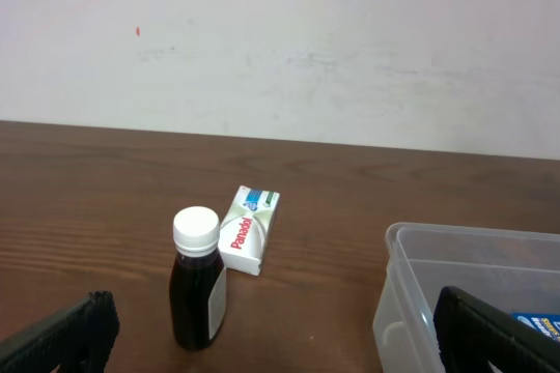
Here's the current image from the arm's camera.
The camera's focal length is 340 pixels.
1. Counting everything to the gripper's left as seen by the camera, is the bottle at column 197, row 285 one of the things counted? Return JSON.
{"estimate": "yes"}
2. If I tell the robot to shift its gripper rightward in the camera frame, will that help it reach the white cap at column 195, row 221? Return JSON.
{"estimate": "no"}
